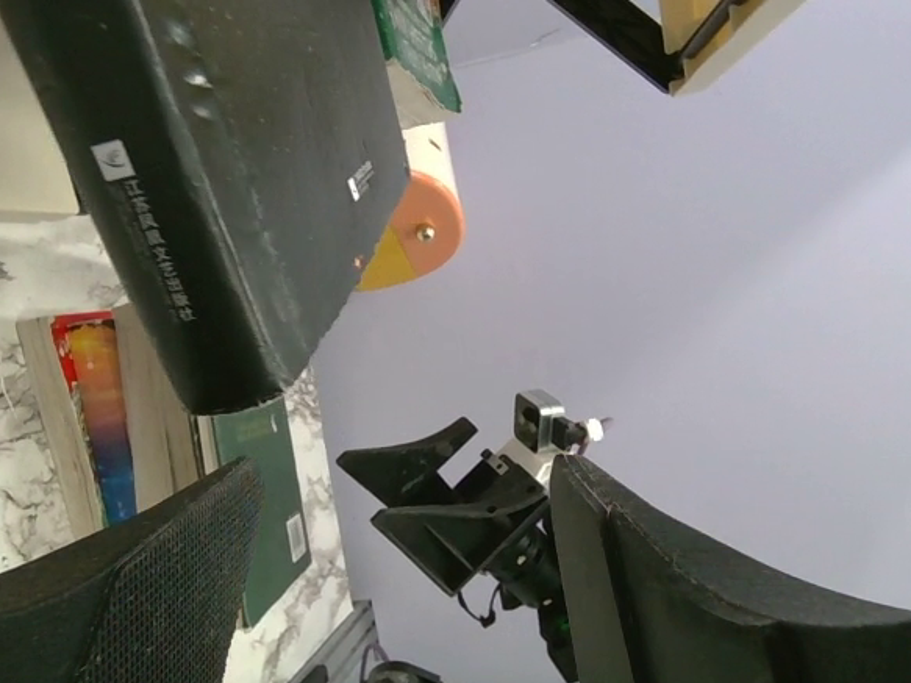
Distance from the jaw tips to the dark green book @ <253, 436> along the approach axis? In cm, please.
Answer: Approx. 18.9 cm.
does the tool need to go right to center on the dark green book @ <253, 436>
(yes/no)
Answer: No.
